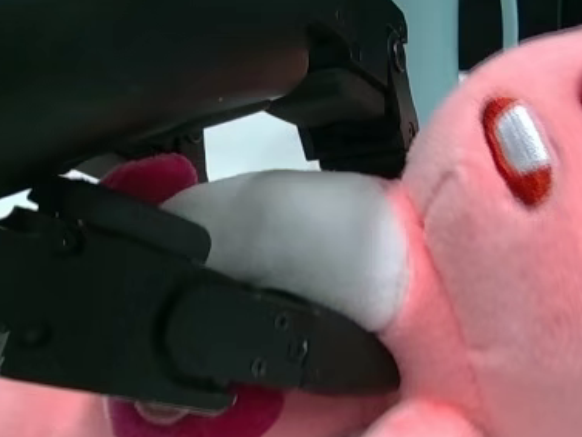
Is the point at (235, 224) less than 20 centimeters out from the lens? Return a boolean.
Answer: True
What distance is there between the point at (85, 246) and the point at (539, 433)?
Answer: Approx. 8.0 centimeters
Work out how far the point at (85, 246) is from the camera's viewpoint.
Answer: Approx. 8.5 centimeters
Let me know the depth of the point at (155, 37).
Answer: Approx. 7.2 centimeters
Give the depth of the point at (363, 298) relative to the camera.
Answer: Approx. 10.9 centimeters
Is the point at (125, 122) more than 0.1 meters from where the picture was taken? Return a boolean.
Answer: False
